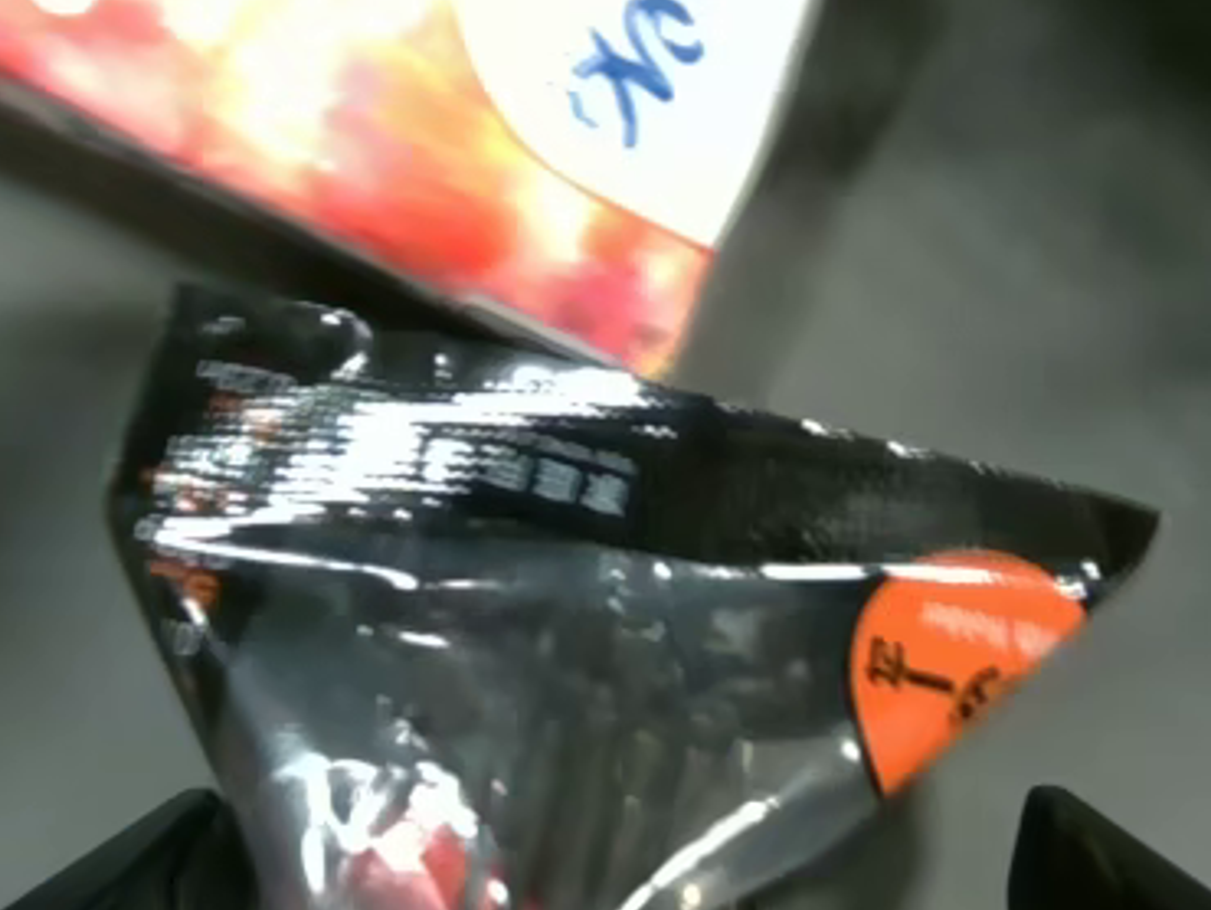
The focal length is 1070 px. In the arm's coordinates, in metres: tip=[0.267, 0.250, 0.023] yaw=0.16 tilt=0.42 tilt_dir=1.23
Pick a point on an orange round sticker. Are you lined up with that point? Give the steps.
Orange round sticker: at (918, 679)
Going straight down, the gripper lands at: (612, 849)
Offset right in the picture ≈ 0.018 m
Offset up in the picture ≈ 0.020 m
Picture right, in the arm's axes = (cos(yaw), sin(yaw)) = (cos(0.16), sin(0.16)) = (0.987, 0.159)
Picture up, in the arm's axes = (-sin(yaw), cos(yaw)) = (-0.159, 0.987)
Move = offset right · picture right + offset up · picture up = 0.018 · (0.987, 0.159) + 0.020 · (-0.159, 0.987) = (0.015, 0.023) m
Target = tip + move = (0.267, 0.250) + (0.015, 0.023) = (0.282, 0.273) m
Length of the move = √(0.015² + 0.023²) = 0.027 m
Lined up (within 0.02 m)? 0.027 ≥ 0.02, so no
